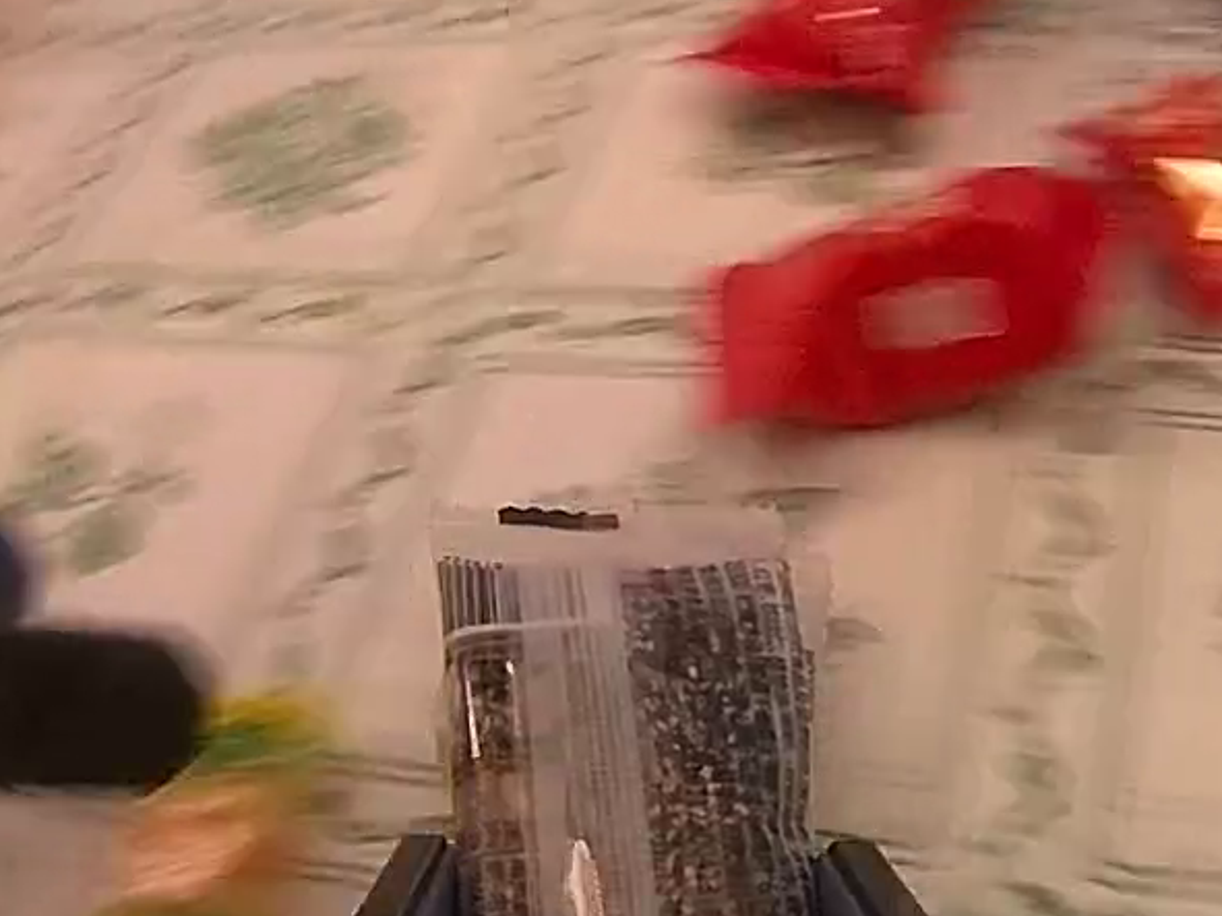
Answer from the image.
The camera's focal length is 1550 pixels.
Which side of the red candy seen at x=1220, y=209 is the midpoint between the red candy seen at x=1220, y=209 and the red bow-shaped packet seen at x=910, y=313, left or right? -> left
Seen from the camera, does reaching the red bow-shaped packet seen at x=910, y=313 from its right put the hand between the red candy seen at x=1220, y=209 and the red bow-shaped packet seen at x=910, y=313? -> yes
